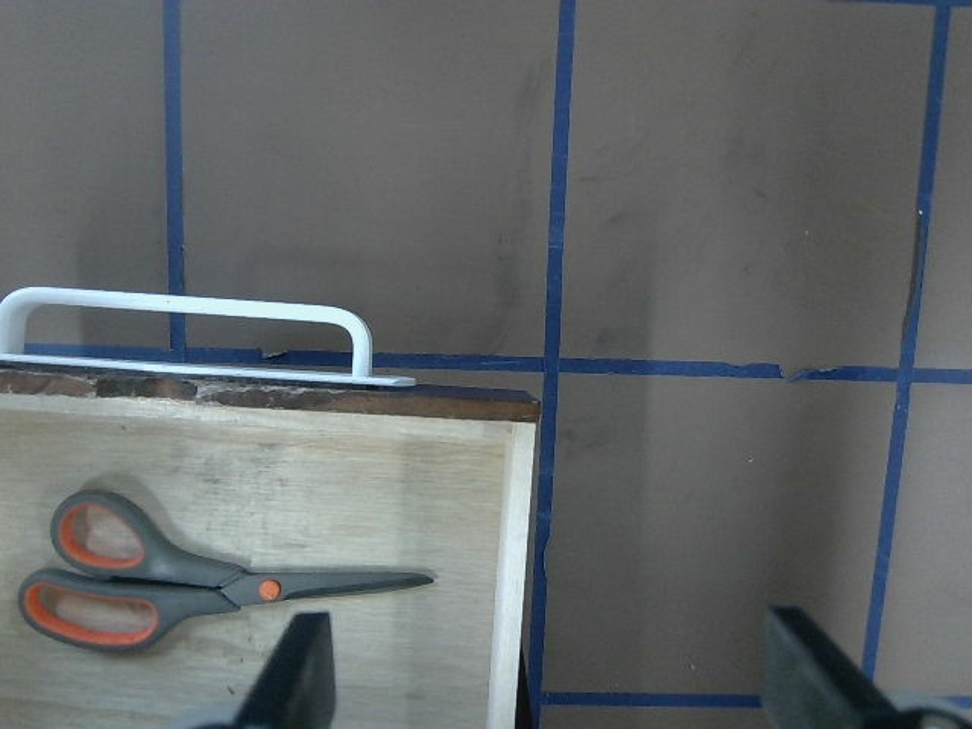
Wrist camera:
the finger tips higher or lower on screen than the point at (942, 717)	higher
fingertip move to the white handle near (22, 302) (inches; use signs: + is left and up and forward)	[8.6, 2.8, 6.2]
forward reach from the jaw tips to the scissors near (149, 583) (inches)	7.2
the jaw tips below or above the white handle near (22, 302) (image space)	below
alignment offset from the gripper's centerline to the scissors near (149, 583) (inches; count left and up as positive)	[7.1, -2.7]
